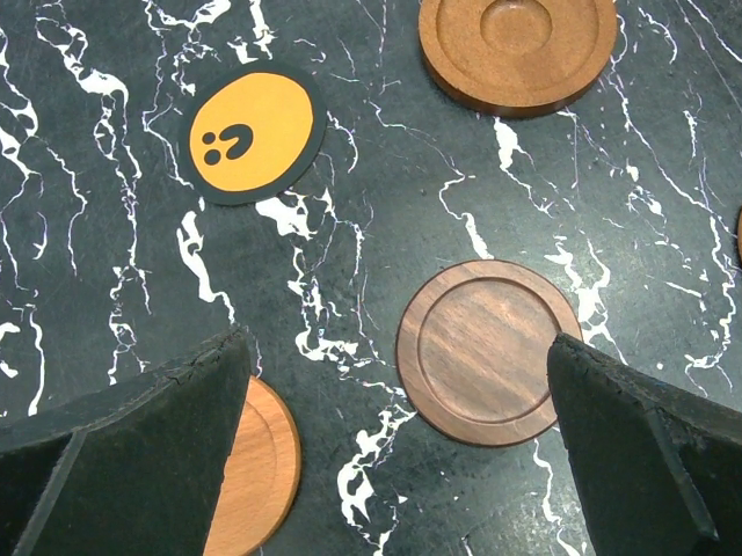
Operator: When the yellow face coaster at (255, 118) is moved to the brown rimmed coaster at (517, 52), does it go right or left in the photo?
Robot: right
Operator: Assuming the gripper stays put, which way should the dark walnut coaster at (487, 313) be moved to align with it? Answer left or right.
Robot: left
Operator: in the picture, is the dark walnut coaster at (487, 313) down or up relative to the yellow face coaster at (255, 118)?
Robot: down
